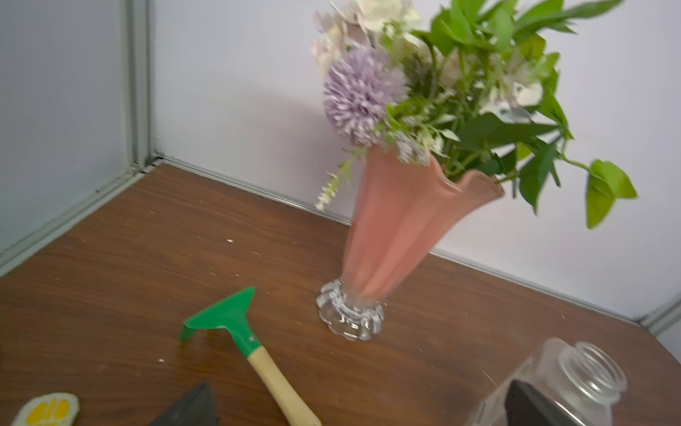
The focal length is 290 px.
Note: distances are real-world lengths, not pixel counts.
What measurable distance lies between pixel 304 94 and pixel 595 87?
465mm

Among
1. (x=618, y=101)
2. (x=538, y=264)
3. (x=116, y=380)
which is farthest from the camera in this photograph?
(x=538, y=264)

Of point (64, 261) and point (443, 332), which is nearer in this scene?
point (64, 261)

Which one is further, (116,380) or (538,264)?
(538,264)

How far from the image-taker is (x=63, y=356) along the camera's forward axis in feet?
0.793

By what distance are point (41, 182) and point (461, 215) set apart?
1.507 feet

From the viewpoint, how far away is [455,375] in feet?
1.164

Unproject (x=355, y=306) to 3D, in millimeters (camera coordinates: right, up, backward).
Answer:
(19, -105, -343)

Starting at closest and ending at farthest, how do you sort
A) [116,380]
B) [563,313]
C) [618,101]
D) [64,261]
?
[116,380]
[64,261]
[618,101]
[563,313]

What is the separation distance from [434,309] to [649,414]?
374mm

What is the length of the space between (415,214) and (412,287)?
24.2cm

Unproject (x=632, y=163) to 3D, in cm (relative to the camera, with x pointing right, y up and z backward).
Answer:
(51.9, 8.3, -49.1)

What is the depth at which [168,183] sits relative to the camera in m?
0.460

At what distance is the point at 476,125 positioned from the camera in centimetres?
19.9

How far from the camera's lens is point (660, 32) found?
0.406 m

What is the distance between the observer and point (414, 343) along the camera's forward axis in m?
0.374

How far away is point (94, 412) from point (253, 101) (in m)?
0.419

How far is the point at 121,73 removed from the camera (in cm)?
41.8

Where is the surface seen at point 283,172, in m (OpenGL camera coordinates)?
(-0.105, 0.069, -0.554)

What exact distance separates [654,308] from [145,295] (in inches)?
39.03

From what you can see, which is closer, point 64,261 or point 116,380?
point 116,380

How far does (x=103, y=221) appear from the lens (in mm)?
365

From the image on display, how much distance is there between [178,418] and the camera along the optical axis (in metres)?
0.072
